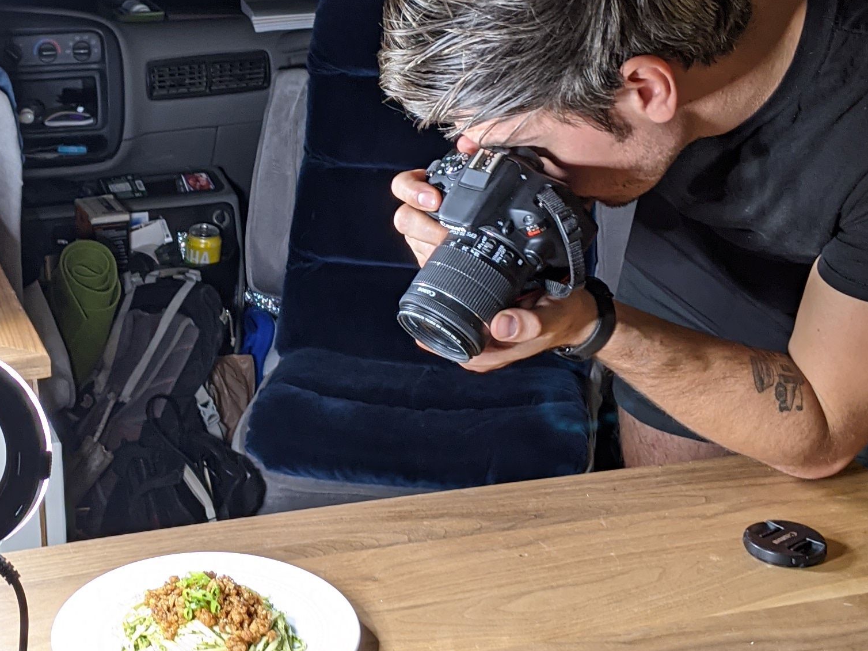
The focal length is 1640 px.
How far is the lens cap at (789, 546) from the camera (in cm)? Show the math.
Edge pixels: (741, 537), (827, 548)
Physical span ≈ 8.0 cm
Span in pixels = √((827 − 741)² + (548 − 537)²) = 87 px
Depth = focal length × physical span / span in pixels = 1640 × 8.0 / 87 = 150.8 cm
